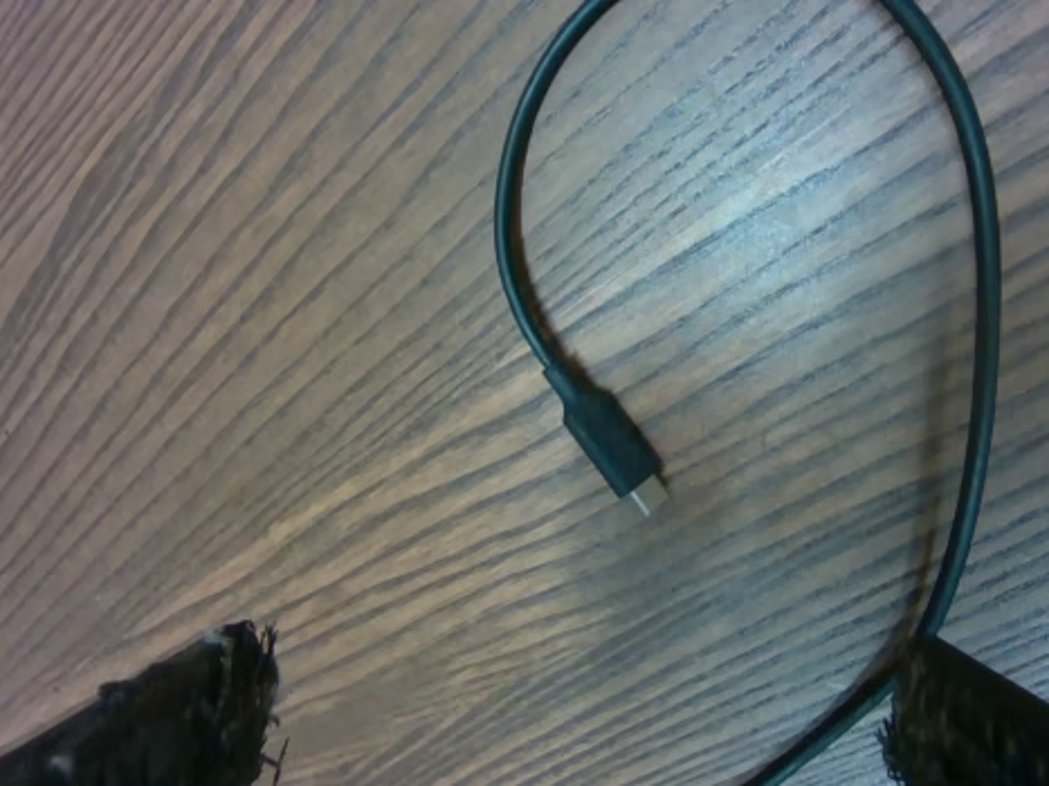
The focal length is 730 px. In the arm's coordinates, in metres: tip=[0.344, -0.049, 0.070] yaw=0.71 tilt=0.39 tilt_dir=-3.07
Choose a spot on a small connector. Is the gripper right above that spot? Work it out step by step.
Small connector: at (607, 434)
Going straight down, the gripper lands at: (704, 487)
Error right in the picture ≈ -0.023 m
Error up in the picture ≈ 0.012 m
Picture right, in the arm's axes = (cos(yaw), sin(yaw)) = (cos(0.71), sin(0.71)) = (0.758, 0.652)
Picture up, in the arm's axes = (-sin(yaw), cos(yaw)) = (-0.652, 0.758)
Move = error right * picture right + error up * picture up = -0.023 * (0.758, 0.652) + 0.012 * (-0.652, 0.758) = (-0.025, -0.006) m
Goal = tip + move = (0.344, -0.049) + (-0.025, -0.006) = (0.319, -0.055) m
Distance to move = sqrt((-0.025)^2 + (-0.006)^2) = 0.026 m
Lined up (within 0.02 m)? 0.026 >= 0.02, so no
